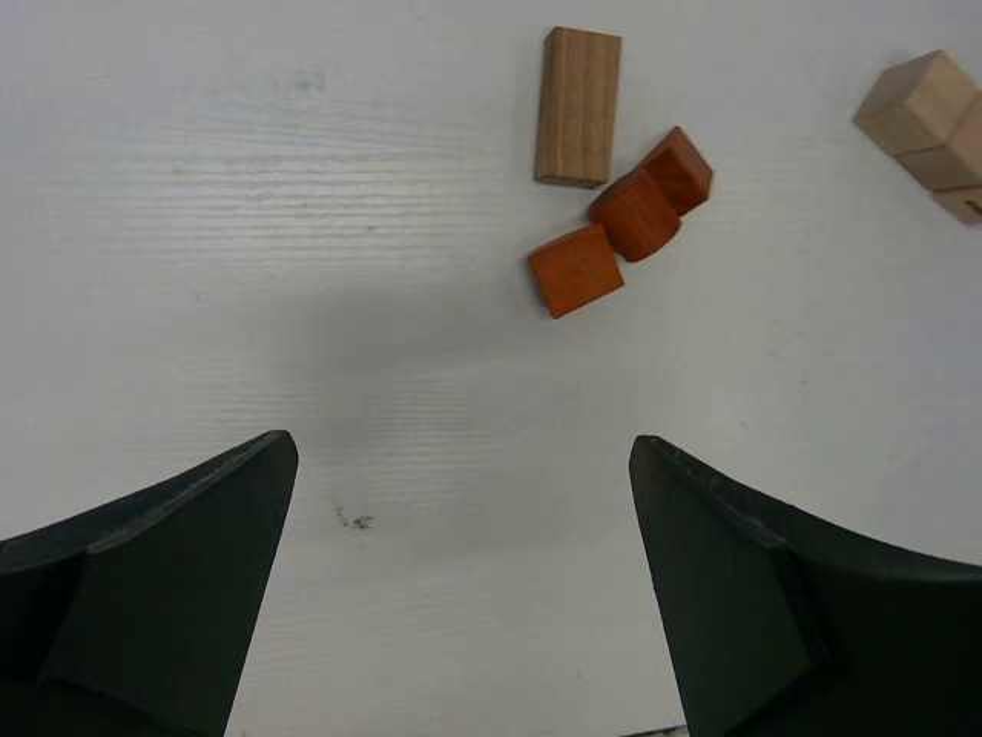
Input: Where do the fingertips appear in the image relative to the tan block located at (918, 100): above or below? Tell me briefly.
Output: In the image, the fingertips are below the tan block located at (918, 100).
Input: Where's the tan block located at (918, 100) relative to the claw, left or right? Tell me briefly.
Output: Confirmed: right.
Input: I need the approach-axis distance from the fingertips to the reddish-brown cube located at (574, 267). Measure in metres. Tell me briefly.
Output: I'd say 0.116m.
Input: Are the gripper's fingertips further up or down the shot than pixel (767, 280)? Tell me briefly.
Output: In the shot, the gripper's fingertips appear further down.
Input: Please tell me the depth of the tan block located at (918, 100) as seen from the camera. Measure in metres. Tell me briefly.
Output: Maybe 0.262m.
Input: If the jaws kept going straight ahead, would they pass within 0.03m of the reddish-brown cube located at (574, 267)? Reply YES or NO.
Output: NO
